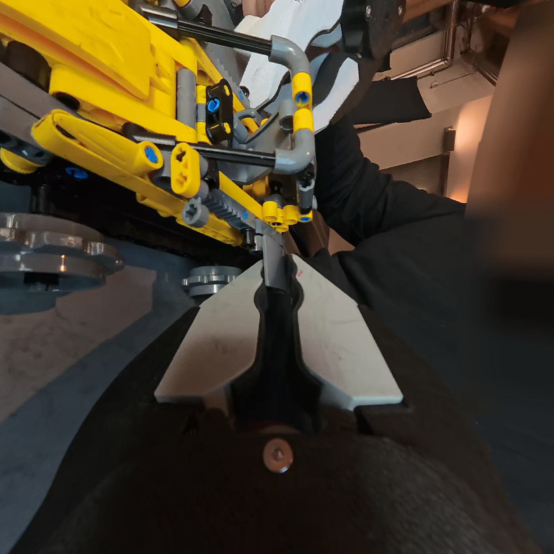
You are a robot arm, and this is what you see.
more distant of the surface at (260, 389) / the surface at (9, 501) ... the surface at (260, 389)
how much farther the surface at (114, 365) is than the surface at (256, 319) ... 0.02 metres
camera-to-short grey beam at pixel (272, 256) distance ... 0.12 metres
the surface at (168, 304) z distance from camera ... 0.14 metres
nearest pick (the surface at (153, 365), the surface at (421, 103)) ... the surface at (153, 365)
